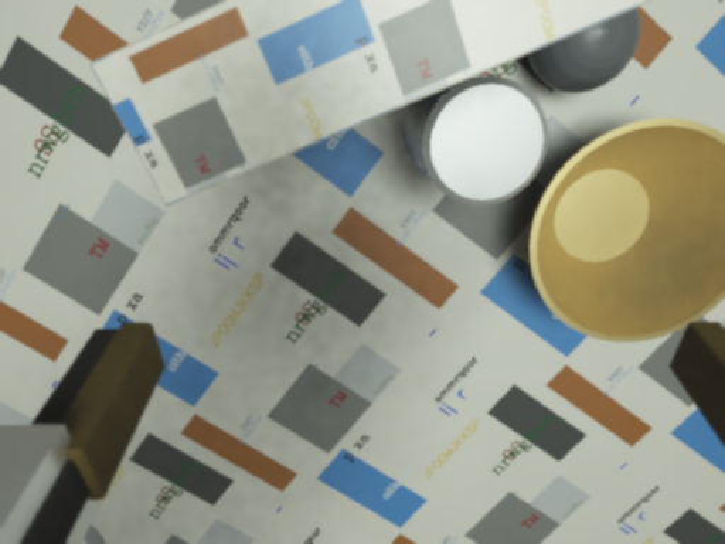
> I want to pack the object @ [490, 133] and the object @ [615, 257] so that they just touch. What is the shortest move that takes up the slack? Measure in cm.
3 centimeters
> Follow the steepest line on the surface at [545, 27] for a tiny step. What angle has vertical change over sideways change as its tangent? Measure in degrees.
0°
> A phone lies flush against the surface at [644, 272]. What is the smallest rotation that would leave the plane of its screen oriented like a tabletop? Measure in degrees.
56°
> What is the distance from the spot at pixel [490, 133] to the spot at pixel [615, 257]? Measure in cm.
21 centimeters
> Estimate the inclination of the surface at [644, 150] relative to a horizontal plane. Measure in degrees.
58°
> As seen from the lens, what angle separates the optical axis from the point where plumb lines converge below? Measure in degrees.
19°
